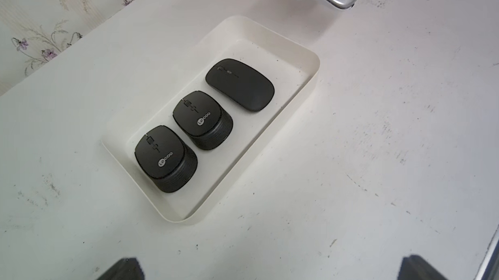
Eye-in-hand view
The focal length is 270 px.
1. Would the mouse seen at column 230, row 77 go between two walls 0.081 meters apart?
Yep.
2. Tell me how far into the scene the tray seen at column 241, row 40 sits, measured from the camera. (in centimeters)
46.7 centimeters.
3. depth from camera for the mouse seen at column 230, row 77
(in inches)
15.7 inches.
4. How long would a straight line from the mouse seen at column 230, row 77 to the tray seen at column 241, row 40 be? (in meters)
0.096 meters.
